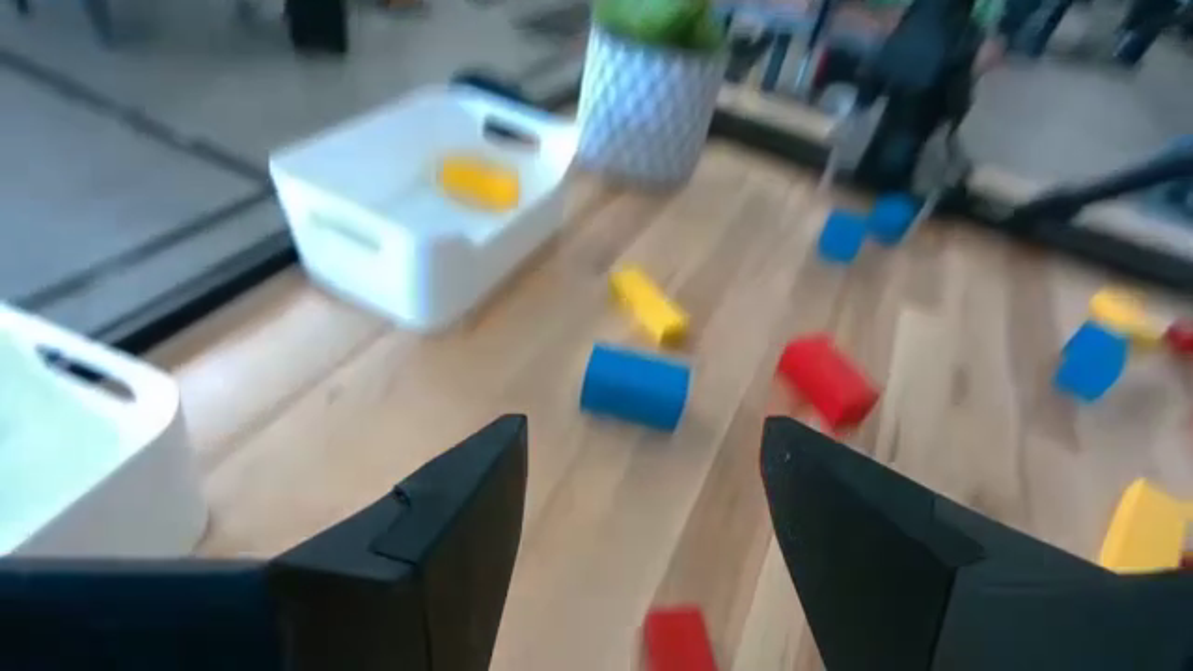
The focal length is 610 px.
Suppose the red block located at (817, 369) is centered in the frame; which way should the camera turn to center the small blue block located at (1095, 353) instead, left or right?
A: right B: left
A

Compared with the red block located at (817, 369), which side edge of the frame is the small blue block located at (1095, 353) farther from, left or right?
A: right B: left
B

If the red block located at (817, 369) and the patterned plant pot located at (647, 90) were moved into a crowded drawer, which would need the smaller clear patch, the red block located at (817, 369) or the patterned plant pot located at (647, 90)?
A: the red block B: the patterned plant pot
A

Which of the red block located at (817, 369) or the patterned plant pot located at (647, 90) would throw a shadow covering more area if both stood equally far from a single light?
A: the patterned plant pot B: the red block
A

